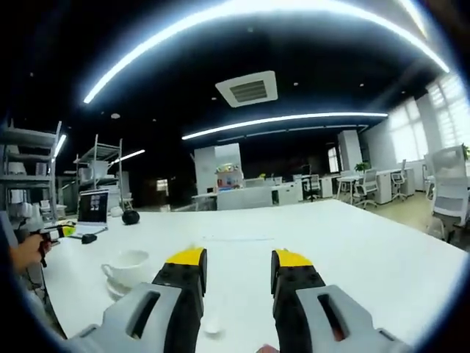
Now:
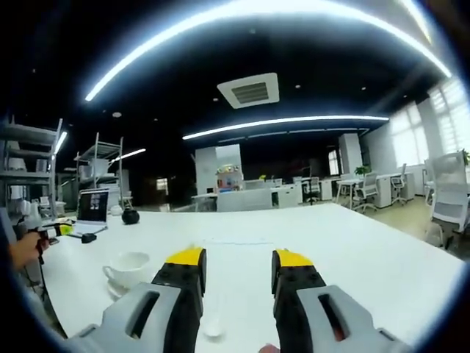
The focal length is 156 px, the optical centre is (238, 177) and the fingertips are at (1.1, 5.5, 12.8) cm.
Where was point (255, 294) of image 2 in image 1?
[255, 291]
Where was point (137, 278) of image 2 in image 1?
[136, 276]
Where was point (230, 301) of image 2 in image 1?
[229, 299]
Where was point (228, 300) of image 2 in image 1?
[227, 297]
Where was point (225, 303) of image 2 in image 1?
[224, 301]
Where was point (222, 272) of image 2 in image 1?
[222, 269]
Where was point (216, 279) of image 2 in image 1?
[216, 278]
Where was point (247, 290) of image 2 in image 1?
[247, 287]
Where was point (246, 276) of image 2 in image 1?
[246, 273]
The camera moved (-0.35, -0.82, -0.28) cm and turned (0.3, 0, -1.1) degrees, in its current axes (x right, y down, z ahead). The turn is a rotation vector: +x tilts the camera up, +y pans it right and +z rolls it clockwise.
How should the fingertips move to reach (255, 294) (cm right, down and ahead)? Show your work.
Match in image 1: (255, 291)
Lens distortion: too large to triangulate
Depth by eye ≈ 22.8 cm
Right of the camera ≈ 3.1 cm
Down from the camera ≈ 21.8 cm
Offset = (right, down, depth) - fingertips = (3.1, 21.8, 22.8) - (1.1, 5.5, 12.8) = (2.0, 16.3, 10.0) cm
Between the fingers? no
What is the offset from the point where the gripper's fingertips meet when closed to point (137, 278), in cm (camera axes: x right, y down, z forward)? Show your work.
Match in image 1: (136, 276)
Lens distortion: too large to triangulate
Depth by eye ≈ 19.6 cm
Right of the camera ≈ -18.7 cm
Down from the camera ≈ 18.7 cm
Offset = (right, down, depth) - fingertips = (-18.7, 18.7, 19.6) - (1.1, 5.5, 12.8) = (-19.8, 13.2, 6.8) cm
Between the fingers? no
